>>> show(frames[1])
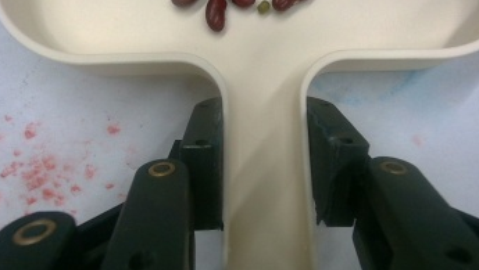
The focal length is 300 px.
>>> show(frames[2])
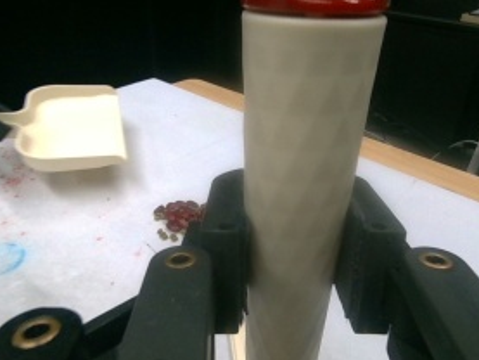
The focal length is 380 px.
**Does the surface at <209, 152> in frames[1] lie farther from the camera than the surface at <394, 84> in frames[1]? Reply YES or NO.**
NO

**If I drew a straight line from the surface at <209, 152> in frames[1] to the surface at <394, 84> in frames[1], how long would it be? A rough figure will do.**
I get 3 in.

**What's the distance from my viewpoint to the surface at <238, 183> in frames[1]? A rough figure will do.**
Close to 4 in.

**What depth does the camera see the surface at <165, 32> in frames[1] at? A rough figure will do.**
The surface at <165, 32> in frames[1] sits about 4 in away.

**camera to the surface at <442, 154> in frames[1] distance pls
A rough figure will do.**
About 4 in from the camera.

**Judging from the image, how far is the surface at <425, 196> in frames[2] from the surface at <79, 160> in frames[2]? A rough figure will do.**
Around 15 in.

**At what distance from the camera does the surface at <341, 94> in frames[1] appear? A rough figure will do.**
Depth: 4 in.

